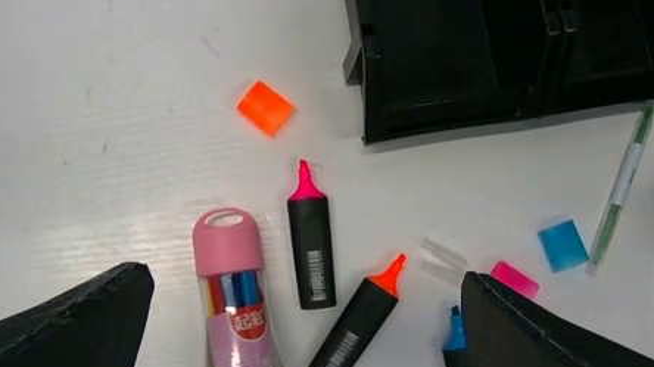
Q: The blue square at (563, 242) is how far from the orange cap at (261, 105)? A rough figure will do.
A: From the orange cap at (261, 105) to the blue square at (563, 242) it is 23 centimetres.
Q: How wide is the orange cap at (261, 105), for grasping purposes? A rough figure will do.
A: The orange cap at (261, 105) is approximately 3 centimetres in width.
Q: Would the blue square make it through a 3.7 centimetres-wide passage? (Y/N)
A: Y
